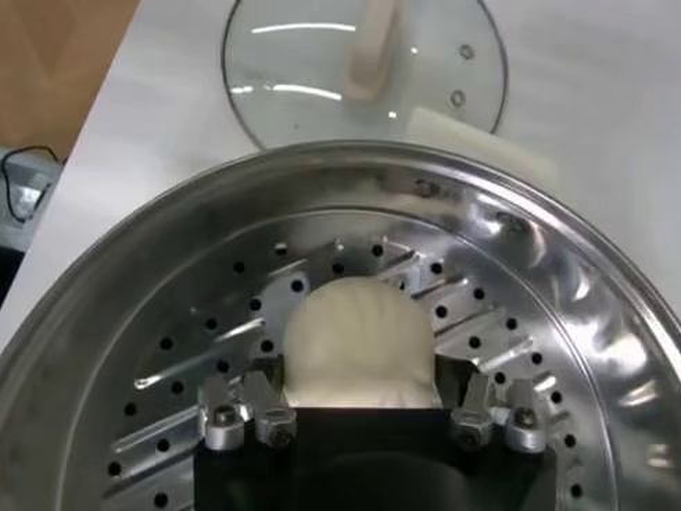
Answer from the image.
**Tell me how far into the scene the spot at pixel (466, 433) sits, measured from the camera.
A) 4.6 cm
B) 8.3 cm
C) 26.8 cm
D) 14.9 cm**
D)

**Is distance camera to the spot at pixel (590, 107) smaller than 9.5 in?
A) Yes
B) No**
B)

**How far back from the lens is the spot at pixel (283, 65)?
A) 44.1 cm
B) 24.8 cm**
A)

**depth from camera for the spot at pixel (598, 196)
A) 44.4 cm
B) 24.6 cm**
A)

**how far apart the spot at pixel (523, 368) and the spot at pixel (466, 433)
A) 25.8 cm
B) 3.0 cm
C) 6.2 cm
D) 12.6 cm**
D)

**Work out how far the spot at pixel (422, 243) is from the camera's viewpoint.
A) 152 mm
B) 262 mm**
B)

